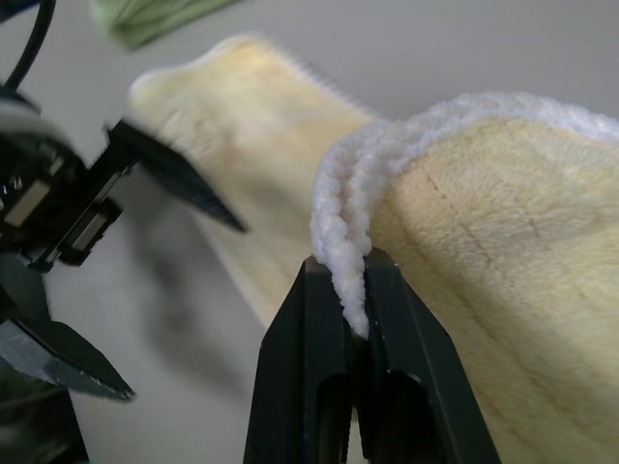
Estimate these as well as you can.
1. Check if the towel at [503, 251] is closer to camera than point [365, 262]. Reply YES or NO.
NO
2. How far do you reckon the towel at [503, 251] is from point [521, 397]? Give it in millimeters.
35 mm
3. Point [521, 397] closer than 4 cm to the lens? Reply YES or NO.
NO
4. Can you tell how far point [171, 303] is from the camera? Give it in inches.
8 in
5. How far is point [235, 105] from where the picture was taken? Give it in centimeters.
26 cm
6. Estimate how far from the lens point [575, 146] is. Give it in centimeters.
10 cm
